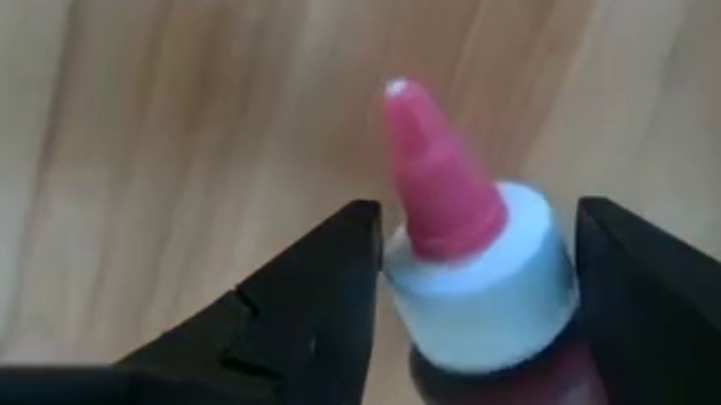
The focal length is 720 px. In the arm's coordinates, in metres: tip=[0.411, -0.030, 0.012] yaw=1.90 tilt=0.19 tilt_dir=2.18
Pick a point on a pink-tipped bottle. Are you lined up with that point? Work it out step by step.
Pink-tipped bottle: pixel (466, 285)
Spot straight below the gripper: (482, 235)
Error right in the image ≈ -0.005 m
Error up in the image ≈ -0.002 m
Image right, in the arm's axes = (cos(yaw), sin(yaw)) = (cos(1.90), sin(1.90)) = (-0.323, 0.946)
Image up, in the arm's axes = (-sin(yaw), cos(yaw)) = (-0.946, -0.323)
Move = error right · image right + error up · image up = -0.005 · (-0.323, 0.946) + (-0.002) · (-0.946, -0.323) = (0.004, -0.004) m
Goal = tip + move = (0.411, -0.030) + (0.004, -0.004) = (0.415, -0.034) m
Distance to move = √(0.004² + (-0.004)²) = 0.006 m
Lined up (within 0.02 m)? 0.006 < 0.02, so yes
